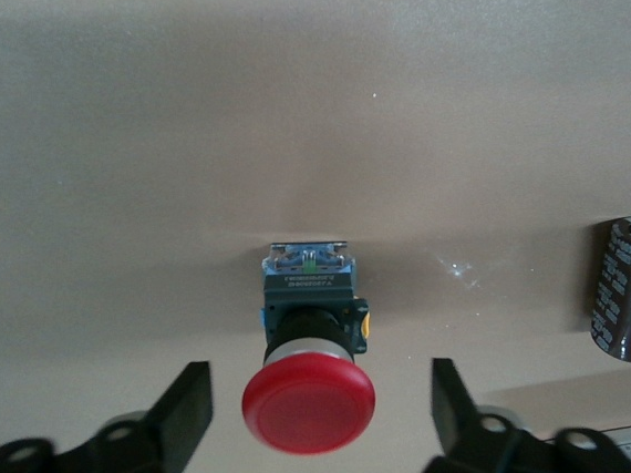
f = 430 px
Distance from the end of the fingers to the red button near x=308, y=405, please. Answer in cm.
4.6 cm

